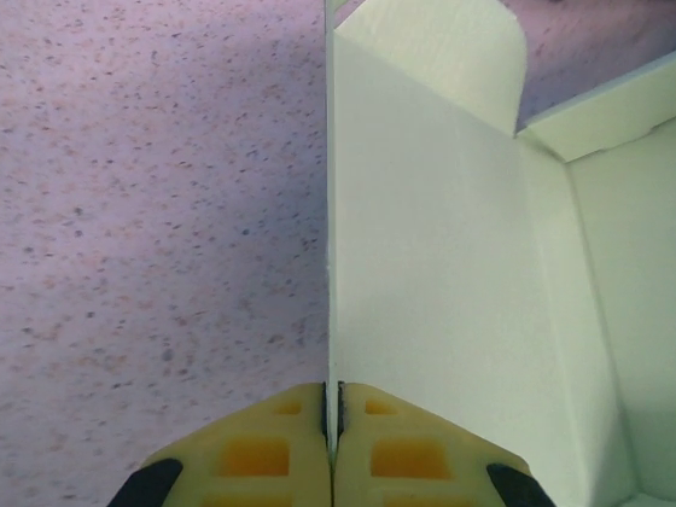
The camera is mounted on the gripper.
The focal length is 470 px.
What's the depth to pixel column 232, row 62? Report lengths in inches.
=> Approximately 10.1 inches
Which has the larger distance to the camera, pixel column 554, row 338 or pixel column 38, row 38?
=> Pixel column 38, row 38
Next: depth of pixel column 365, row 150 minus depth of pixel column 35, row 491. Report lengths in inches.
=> Approximately -0.9 inches
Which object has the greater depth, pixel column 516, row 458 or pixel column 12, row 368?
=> Pixel column 12, row 368
